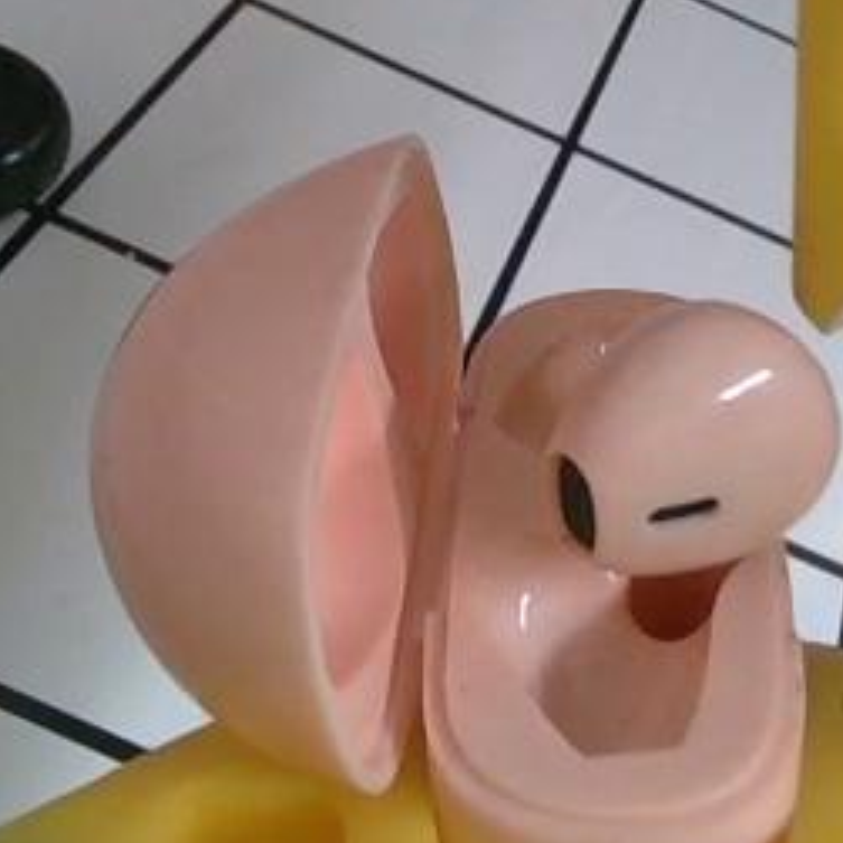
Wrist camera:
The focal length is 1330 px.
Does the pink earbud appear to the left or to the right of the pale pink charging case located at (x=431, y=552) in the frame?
Right.
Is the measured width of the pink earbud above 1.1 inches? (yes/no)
No.
